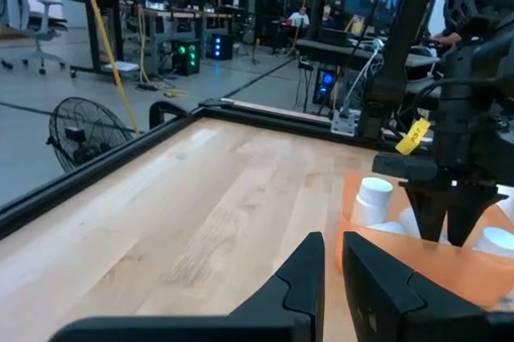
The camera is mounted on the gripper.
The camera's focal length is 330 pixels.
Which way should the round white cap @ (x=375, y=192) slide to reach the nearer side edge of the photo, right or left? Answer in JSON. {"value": "right"}
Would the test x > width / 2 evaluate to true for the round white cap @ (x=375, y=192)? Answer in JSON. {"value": "yes"}
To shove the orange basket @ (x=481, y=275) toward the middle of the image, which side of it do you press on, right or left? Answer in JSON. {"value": "right"}
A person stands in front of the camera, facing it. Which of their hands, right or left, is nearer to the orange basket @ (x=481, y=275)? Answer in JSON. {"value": "left"}
